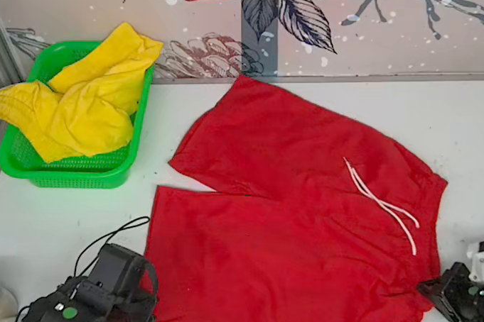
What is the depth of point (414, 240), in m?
0.934
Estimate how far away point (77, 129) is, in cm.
105.2
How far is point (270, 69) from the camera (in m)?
1.257
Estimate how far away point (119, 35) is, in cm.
115.8
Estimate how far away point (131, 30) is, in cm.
115.9
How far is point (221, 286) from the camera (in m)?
0.917
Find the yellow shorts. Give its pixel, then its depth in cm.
(87, 106), 106.1 cm
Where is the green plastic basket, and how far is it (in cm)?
(18, 158), 102.0 cm
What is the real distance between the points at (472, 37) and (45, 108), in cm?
96.1
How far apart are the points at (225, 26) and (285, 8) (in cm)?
14.0
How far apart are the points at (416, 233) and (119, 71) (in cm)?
68.2
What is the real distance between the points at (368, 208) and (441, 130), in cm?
28.0
